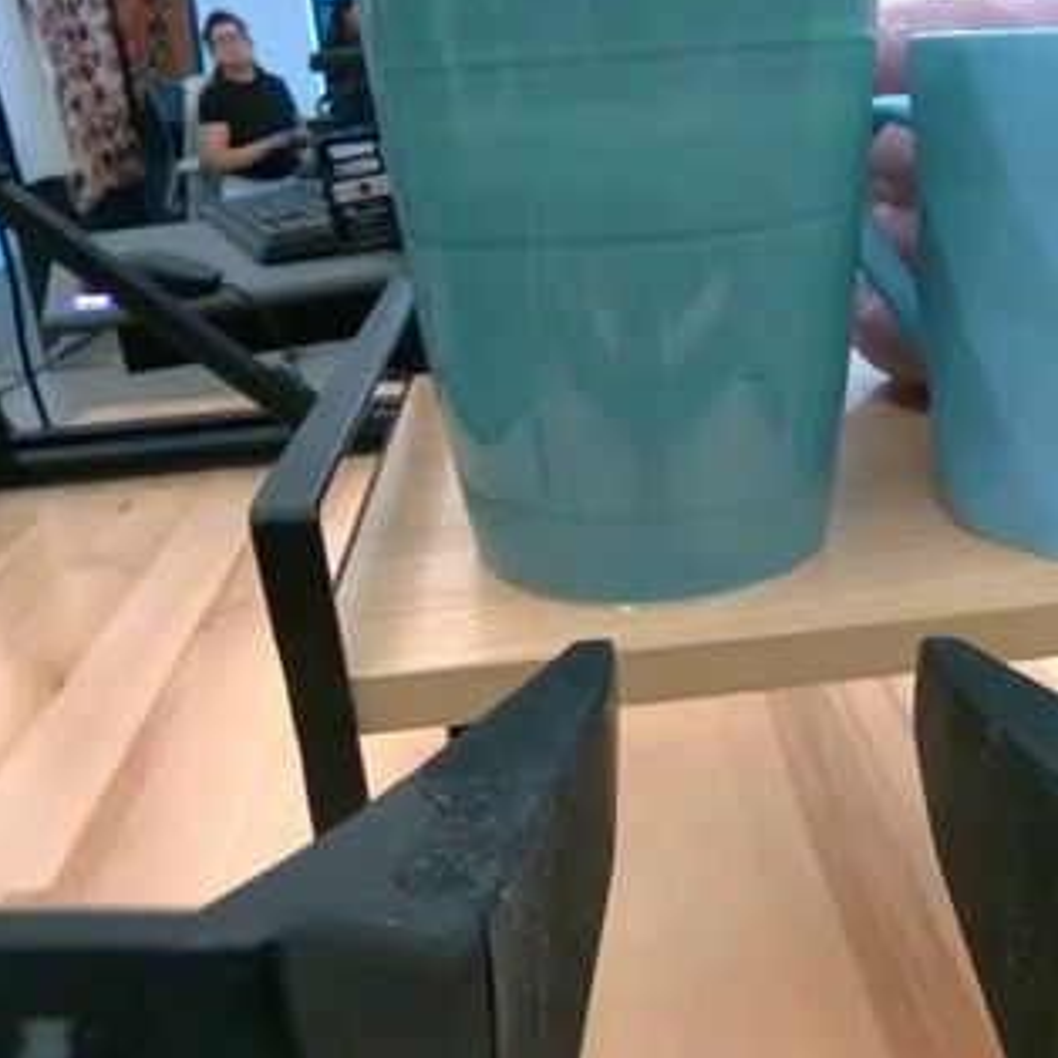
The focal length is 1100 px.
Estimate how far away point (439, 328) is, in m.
0.206
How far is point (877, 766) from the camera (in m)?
0.398
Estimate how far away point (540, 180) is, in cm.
17.6
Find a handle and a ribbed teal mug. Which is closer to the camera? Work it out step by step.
Handle: pixel (891, 277), depth: about 25.2 cm
Ribbed teal mug: pixel (611, 28), depth: about 16.4 cm
Depths: 16.4 < 25.2
Closer to the camera: ribbed teal mug
